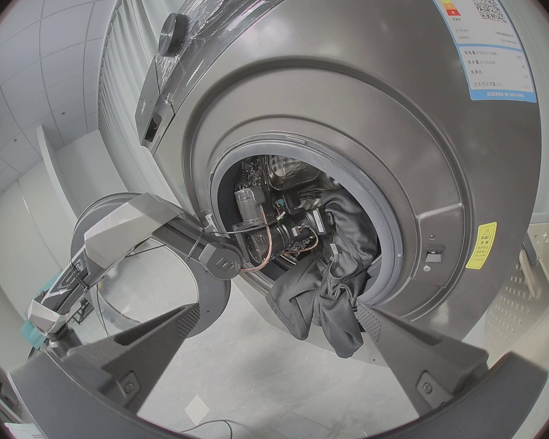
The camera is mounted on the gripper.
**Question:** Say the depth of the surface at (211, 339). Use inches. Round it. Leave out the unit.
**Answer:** 26

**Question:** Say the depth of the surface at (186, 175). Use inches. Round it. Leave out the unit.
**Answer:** 12

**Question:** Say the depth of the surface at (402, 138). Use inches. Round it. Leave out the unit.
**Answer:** 4

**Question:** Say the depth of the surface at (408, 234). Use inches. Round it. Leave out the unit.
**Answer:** 5

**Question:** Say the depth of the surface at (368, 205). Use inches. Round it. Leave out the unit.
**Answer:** 6

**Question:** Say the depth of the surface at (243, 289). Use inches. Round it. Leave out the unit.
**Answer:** 20

